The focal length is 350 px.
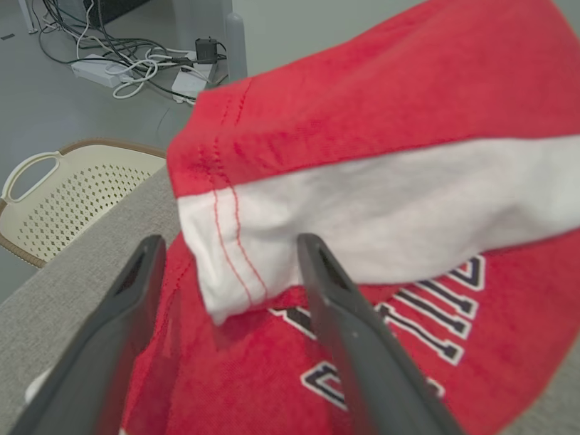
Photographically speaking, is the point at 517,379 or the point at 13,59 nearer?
the point at 517,379

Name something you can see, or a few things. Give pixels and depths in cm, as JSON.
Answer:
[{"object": "red garment", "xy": [391, 126], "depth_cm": 9.1}]

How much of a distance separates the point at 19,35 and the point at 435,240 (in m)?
1.672

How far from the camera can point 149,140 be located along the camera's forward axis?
77.2cm

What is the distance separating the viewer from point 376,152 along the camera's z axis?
3.50 inches

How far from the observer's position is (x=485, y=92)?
0.322 feet

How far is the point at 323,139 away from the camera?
0.292 ft

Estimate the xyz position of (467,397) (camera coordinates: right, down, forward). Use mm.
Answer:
(43, 44, 94)

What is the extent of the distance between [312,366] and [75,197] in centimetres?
58.9

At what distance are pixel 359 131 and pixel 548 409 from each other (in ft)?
0.310

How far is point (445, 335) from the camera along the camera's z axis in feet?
0.325

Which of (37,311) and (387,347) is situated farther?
(37,311)

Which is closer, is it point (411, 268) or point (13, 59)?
point (411, 268)

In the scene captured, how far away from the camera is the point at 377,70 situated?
0.100 meters

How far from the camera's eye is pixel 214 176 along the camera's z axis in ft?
0.302

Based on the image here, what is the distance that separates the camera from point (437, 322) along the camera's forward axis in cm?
10.0

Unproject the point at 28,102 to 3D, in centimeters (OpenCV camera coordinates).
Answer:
(-73.7, -32.2, 88.0)

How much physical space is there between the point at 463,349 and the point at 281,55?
636mm
